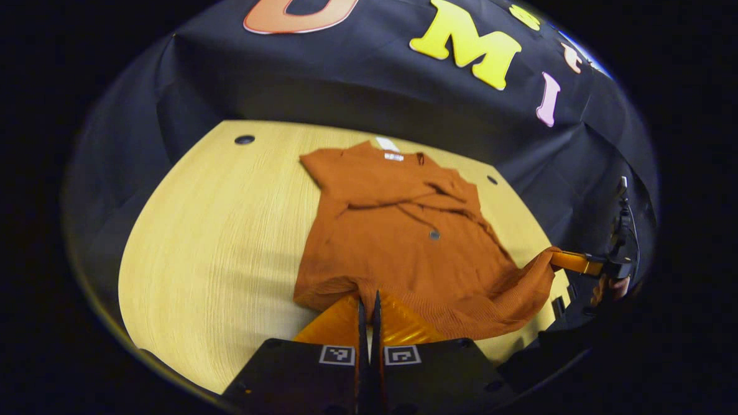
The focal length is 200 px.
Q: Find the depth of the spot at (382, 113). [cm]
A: 50.5 cm
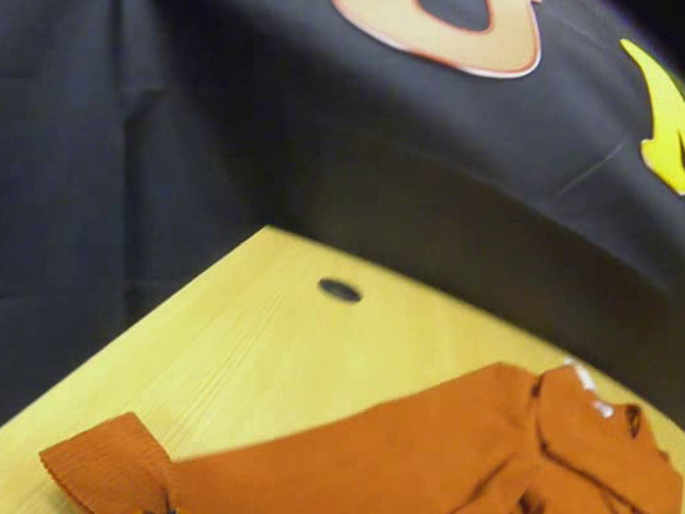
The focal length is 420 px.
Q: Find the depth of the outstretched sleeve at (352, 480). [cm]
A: 21.1 cm
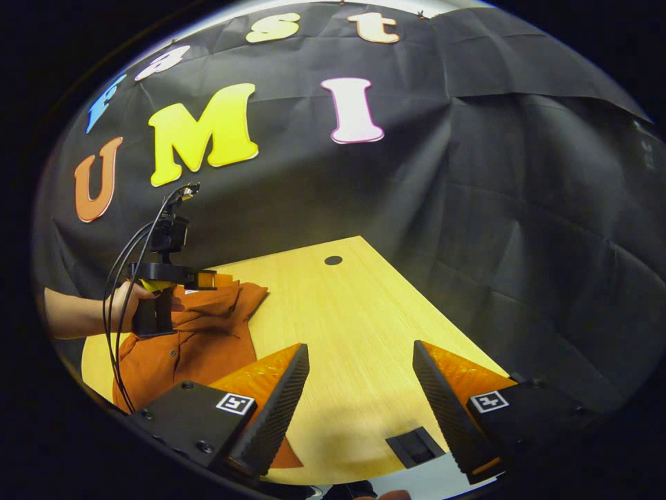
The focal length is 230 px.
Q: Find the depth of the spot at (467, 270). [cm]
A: 73.1 cm
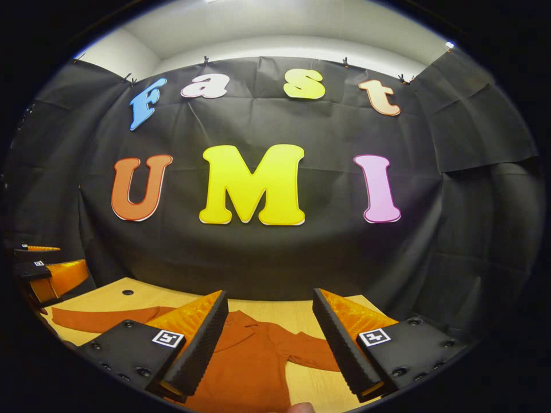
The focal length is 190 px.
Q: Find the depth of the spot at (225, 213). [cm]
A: 59.6 cm
